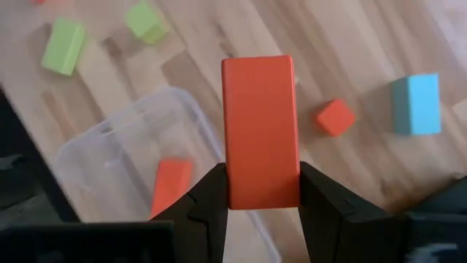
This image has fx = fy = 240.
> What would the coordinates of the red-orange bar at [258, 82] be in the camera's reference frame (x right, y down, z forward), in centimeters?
[0.8, -2.0, 9.6]
